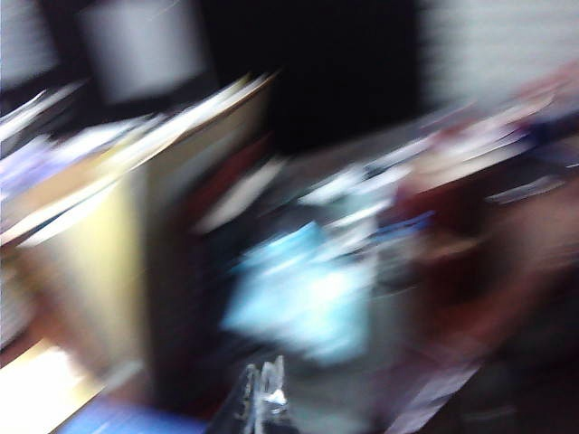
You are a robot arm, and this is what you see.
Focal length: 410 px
Centering the tool tip on the blue book at pixel (x=118, y=419) calls for a sideways translation of 188mm left.
The forward distance from the fingertips along the gripper's axis to the blue book at pixel (x=118, y=419) is 201mm.
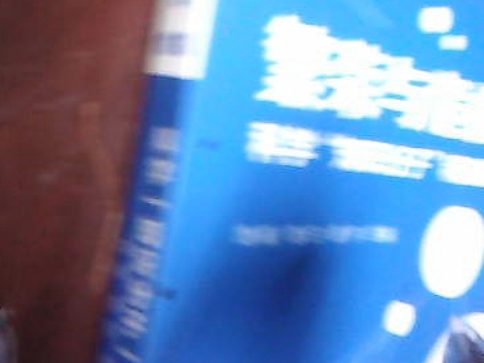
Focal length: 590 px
Centering the tool tip on the blurred book at pixel (x=381, y=152) calls for a sideways translation of 34mm right.
The forward distance from the fingertips along the gripper's axis to the blurred book at pixel (x=381, y=152) is 66mm.
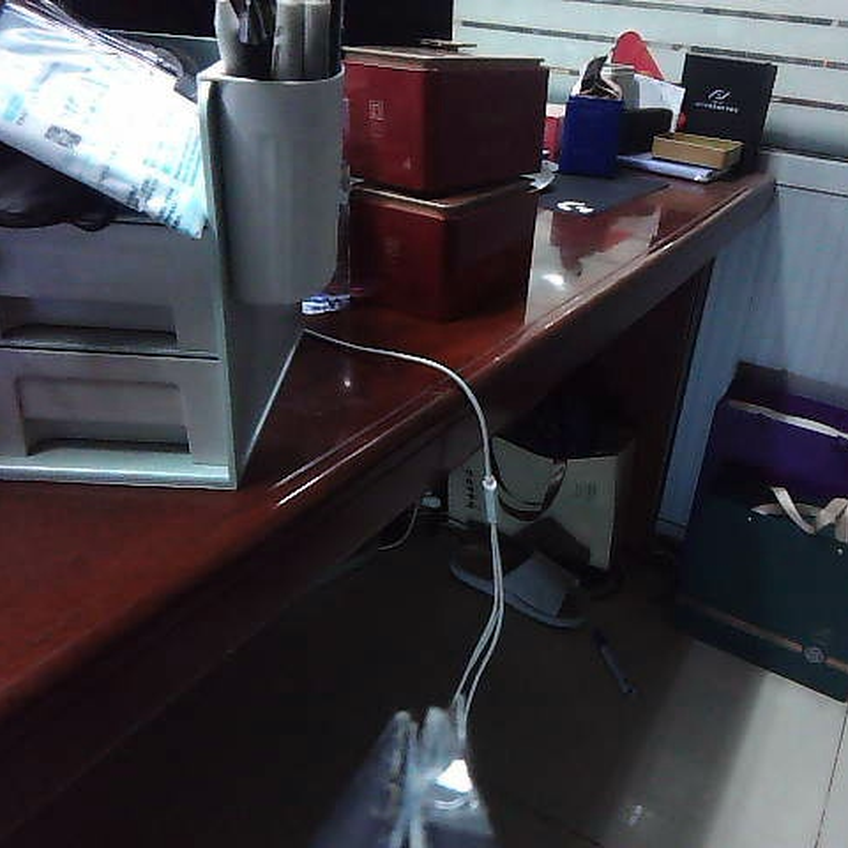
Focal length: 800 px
Centering the tool tip on the pen cup at pixel (x=274, y=159) calls for a sideways translation of 86mm left.
The forward distance from the fingertips along the gripper's axis to the grey two-drawer organizer at pixel (x=90, y=354) is 267mm.
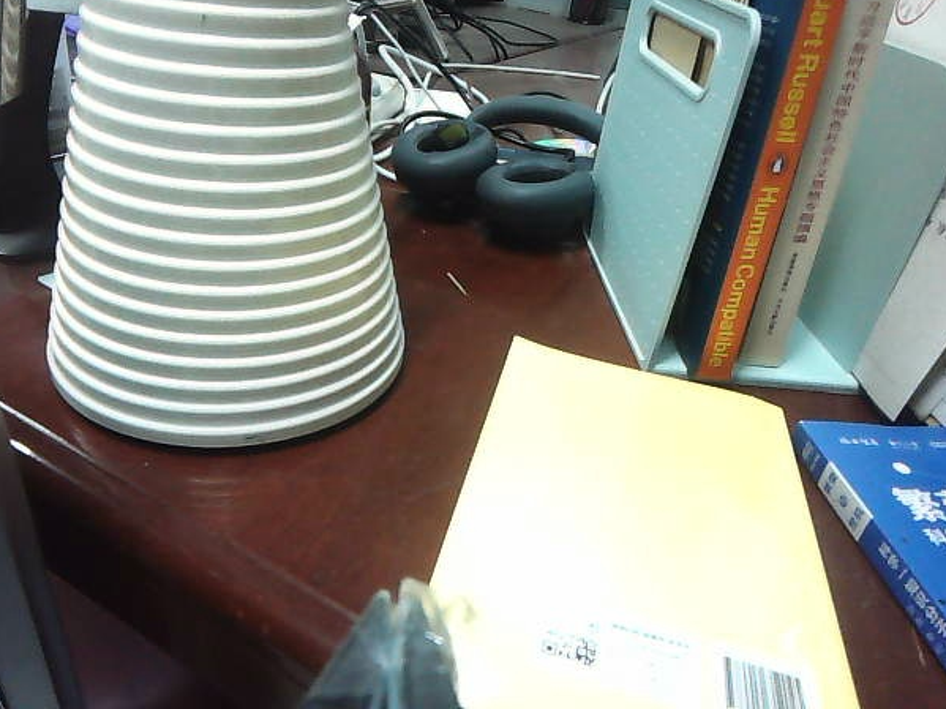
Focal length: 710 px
Centering the tool tip on the orange-spined book calls for a sideways translation of 148mm right.
The forward distance from the fingertips along the gripper's axis to the tall white ribbed cone is 195mm.
